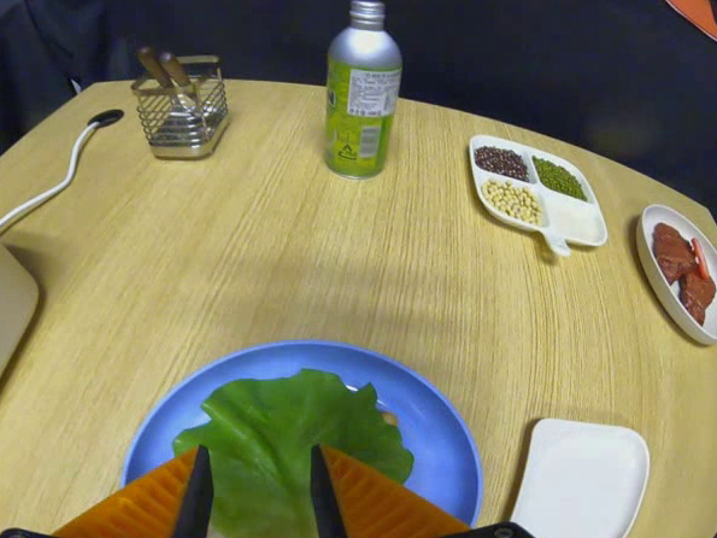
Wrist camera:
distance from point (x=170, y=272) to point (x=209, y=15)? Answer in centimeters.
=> 59.1 centimeters.
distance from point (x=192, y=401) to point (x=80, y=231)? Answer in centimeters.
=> 23.8 centimeters.
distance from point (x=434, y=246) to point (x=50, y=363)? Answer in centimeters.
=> 33.3 centimeters.
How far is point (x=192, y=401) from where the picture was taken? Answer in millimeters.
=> 202 millimeters.
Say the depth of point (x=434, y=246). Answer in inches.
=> 13.5 inches.
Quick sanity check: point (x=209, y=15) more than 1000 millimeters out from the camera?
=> No.
